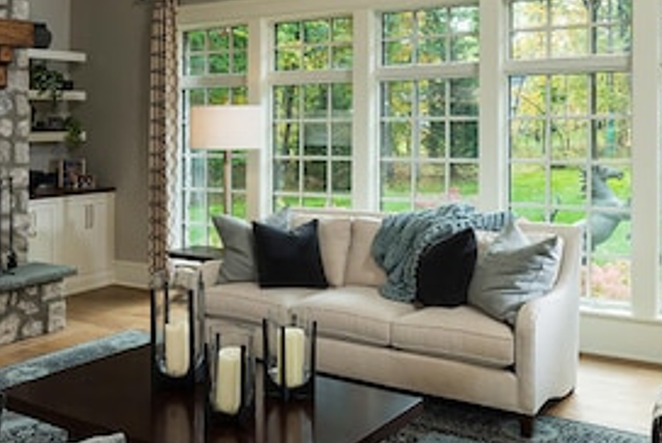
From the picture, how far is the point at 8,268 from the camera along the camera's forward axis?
17.7 ft

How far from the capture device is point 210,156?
22.7ft

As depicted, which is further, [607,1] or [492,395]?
[607,1]

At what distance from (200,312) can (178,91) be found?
3954 millimetres

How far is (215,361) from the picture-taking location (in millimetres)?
2818

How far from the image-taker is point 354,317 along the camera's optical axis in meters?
4.34

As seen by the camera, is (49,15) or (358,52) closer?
(358,52)

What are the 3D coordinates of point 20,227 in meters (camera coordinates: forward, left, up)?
(5.51, 2.09, -0.04)

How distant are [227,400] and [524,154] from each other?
329cm

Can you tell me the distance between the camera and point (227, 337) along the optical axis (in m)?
2.89

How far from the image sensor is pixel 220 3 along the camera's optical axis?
6.41 meters

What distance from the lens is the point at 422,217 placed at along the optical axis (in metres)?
4.67

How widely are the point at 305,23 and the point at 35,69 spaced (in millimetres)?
2357

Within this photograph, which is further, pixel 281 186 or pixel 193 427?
pixel 281 186

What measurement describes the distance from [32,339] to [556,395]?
3.19 meters

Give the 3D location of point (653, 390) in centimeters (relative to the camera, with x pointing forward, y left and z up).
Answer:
(466, -168, -87)

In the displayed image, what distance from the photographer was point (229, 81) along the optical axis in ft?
21.8

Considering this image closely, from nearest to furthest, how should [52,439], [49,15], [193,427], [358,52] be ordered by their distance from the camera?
[193,427] < [52,439] < [358,52] < [49,15]

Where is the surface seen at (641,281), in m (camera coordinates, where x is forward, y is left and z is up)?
(5.11, -1.80, -0.33)

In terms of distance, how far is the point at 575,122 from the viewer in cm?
528

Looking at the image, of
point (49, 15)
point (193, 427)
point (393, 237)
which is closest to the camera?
point (193, 427)

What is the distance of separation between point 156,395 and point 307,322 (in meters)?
0.61

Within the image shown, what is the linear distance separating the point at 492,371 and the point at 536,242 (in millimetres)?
646
